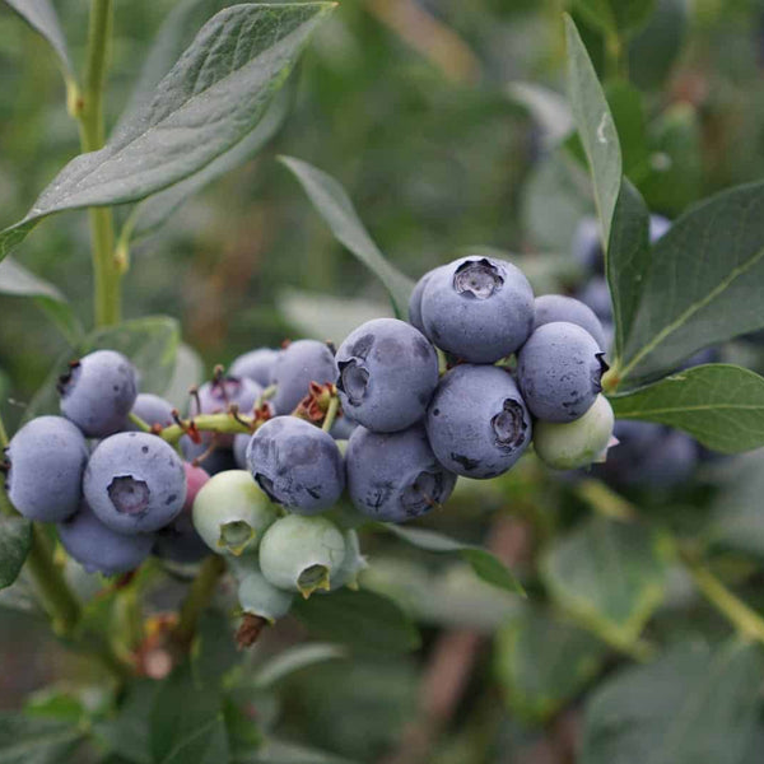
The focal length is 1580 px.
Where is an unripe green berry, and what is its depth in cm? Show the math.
Location: (232, 512)
Endpoints: (220, 553), (245, 470)
Apparent size = sqrt((245 - 220)^2 + (553 - 470)^2) = 87 px
Actual size ≈ 1.2 cm
Depth = focal length * actual size / apparent size = 1580 * 1.2 / 87 = 21.8 cm
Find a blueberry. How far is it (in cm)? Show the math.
Location: (386, 374)
Endpoints: (381, 432), (390, 318)
Apparent size = sqrt((390 - 381)^2 + (432 - 318)^2) = 114 px
Actual size ≈ 1.5 cm
Depth = focal length * actual size / apparent size = 1580 * 1.5 / 114 = 20.8 cm
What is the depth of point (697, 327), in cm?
26.0
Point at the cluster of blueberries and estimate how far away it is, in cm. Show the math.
Location: (311, 445)
Endpoints: (26, 516), (601, 358)
Apparent size = sqrt((601 - 26)^2 + (516 - 358)^2) = 596 px
Actual size ≈ 8.4 cm
Depth = focal length * actual size / apparent size = 1580 * 8.4 / 596 = 22.3 cm
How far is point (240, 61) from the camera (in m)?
0.22
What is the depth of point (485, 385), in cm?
21.3
